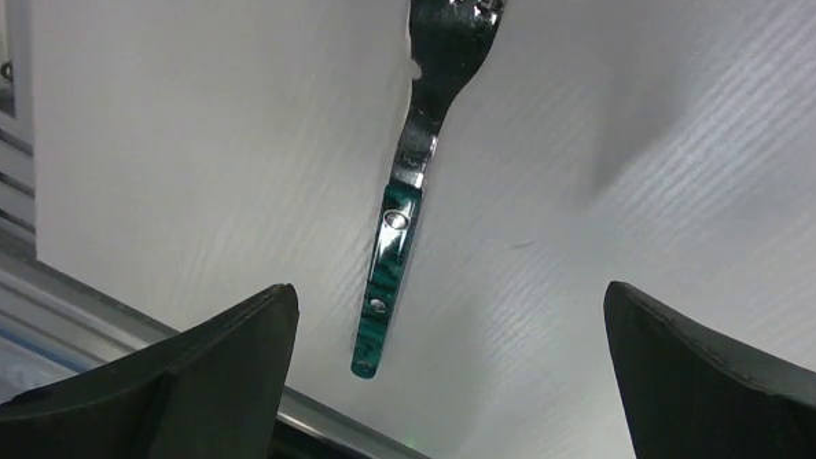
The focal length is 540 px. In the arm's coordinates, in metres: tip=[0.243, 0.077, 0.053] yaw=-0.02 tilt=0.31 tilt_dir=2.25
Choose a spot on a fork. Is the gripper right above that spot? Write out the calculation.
Fork: at (411, 194)
Spot straight below the gripper: (475, 212)
Error right in the image: about -0.020 m
Error up in the image: about 0.010 m
Image right, in the arm's axes = (cos(yaw), sin(yaw)) = (cos(-0.02), sin(-0.02)) = (1.000, -0.020)
Image up, in the arm's axes = (-sin(yaw), cos(yaw)) = (0.020, 1.000)
Move = error right * image right + error up * image up = -0.020 * (1.000, -0.020) + 0.010 * (0.020, 1.000) = (-0.020, 0.010) m
Goal = tip + move = (0.243, 0.077) + (-0.020, 0.010) = (0.223, 0.087) m
Length of the move = sqrt((-0.020)^2 + 0.010^2) = 0.022 m
Lined up (within 0.02 m)? 0.022 >= 0.02, so no
